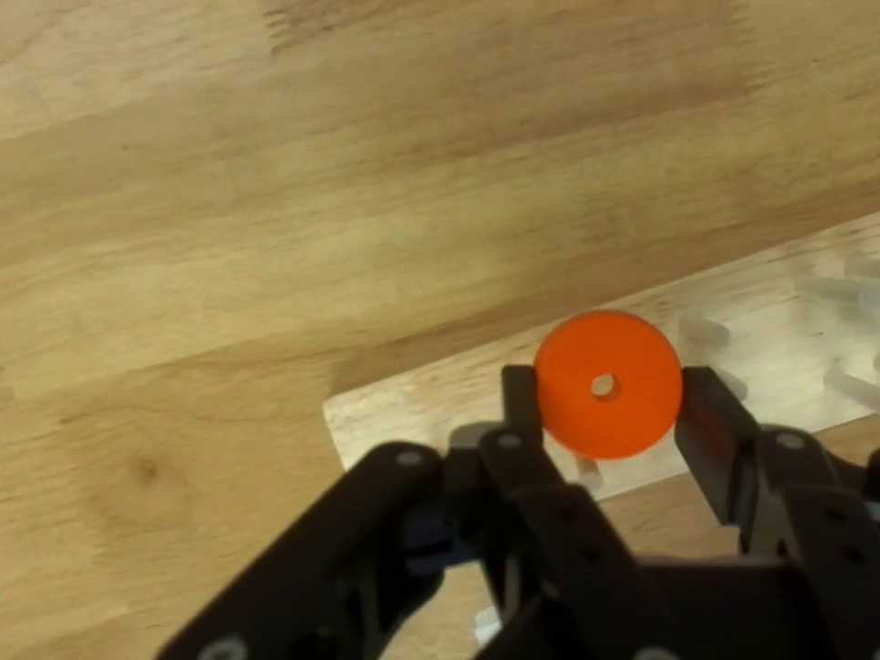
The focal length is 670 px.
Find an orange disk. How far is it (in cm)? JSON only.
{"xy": [633, 399], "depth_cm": 15.7}
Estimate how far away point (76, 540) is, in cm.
21.6
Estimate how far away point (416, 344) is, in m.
0.204
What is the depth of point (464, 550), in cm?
12.0
